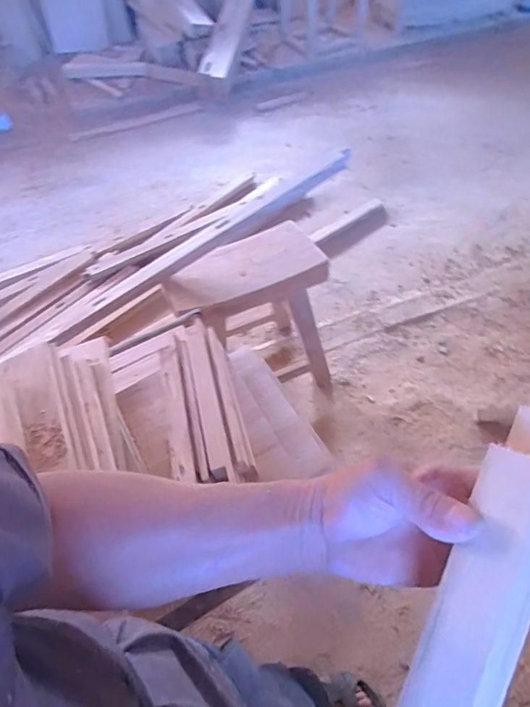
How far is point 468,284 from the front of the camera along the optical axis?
1.945 m

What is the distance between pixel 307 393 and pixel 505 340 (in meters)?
0.797

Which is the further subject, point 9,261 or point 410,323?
point 9,261

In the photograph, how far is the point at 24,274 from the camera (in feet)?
6.677

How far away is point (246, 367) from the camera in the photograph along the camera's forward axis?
883 mm

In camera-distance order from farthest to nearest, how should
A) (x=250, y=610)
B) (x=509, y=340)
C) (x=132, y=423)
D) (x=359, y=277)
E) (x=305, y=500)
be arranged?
(x=359, y=277), (x=509, y=340), (x=250, y=610), (x=132, y=423), (x=305, y=500)

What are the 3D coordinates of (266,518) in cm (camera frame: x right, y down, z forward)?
(0.1, 11.6, 32.2)

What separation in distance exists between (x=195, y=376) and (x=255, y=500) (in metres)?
0.418

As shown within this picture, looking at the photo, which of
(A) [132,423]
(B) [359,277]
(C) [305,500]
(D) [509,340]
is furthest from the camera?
(B) [359,277]

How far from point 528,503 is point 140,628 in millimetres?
339

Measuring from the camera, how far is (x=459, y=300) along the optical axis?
1.875 meters

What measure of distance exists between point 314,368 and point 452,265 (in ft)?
2.938

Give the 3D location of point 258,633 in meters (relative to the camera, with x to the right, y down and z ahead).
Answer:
(-0.016, 0.728, 1.191)

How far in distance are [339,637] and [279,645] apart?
0.153 metres

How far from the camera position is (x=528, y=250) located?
205.1cm

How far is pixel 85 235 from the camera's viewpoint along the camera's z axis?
236.3 cm

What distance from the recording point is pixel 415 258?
6.788 feet

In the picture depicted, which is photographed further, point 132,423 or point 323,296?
point 323,296

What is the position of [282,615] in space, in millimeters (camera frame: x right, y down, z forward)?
(45, 693, 1211)

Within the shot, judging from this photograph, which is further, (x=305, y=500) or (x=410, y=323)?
(x=410, y=323)

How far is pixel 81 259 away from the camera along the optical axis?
2035 millimetres

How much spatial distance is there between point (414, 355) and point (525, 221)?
102.5 centimetres

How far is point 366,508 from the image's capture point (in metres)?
0.293
